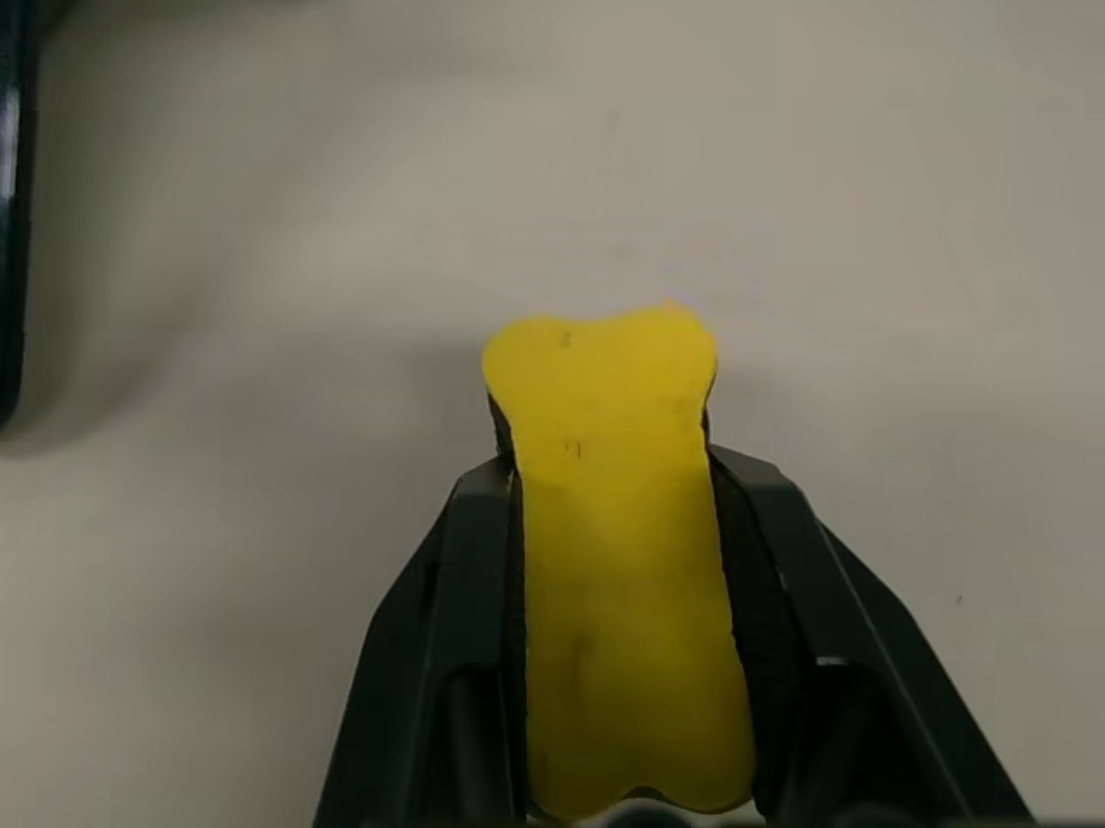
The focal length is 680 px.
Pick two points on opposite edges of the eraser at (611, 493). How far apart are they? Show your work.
Real size ≈ 6.3 cm
Endpoints: (595, 321), (640, 788)
Size in pixels = √((640 − 595)² + (788 − 321)²) = 469 px
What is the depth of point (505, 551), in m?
0.069
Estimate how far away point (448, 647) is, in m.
0.061
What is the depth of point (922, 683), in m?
0.060
